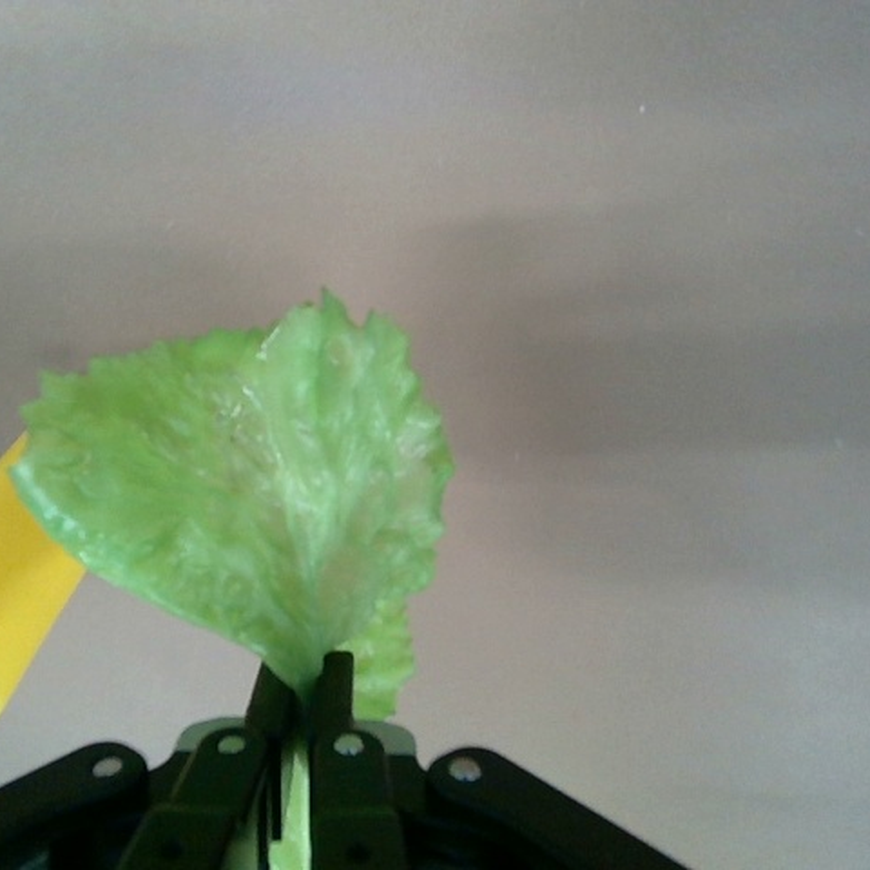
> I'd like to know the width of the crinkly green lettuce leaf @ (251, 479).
88 mm
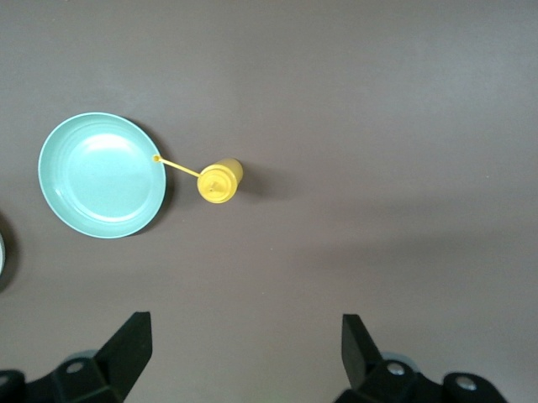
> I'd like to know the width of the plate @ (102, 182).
197 mm
